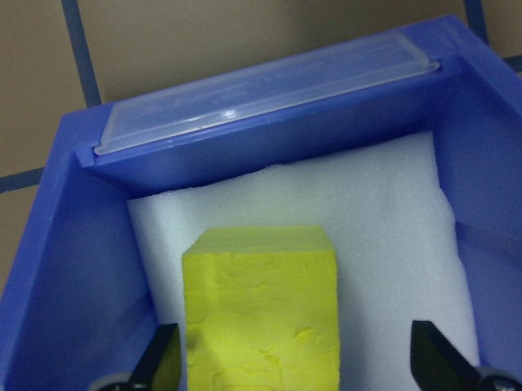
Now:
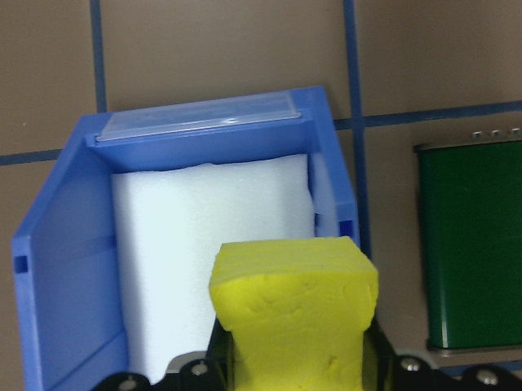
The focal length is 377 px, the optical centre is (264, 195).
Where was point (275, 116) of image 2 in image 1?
[392, 74]
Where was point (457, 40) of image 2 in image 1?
out of view
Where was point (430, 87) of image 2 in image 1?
out of view
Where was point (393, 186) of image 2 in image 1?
out of view
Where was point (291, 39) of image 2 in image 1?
out of view
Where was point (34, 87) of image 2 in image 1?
out of view
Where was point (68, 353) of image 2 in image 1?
out of view
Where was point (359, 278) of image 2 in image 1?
moved
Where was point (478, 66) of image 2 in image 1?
out of view
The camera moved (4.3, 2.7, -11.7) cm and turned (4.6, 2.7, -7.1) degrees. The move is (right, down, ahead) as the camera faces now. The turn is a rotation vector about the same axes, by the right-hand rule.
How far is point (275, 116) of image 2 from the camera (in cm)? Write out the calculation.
Same point in image 1: (392, 74)
Lens distortion: small
Corrected for the turn = (392, 74) rotated by (-4.6, -2.7, 7.1) degrees = (382, 123)
Disparity in x = 382 − 275 = 107 px
Pixels from centre = 382 − 264 = 118 px
Depth = (focal length × move right − pixels from centre × move ahead) ÷ disparity = (377 × 4.3 − 118 × (-11.7)) ÷ 107 = (1621.1 − (-1380.6)) ÷ 107 = 3001.7 ÷ 107 = 28.1 cm
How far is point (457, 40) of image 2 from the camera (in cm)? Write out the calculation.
Same point in image 1: out of view, so can't triangulate
Depth by eye ≈ 33.6 cm
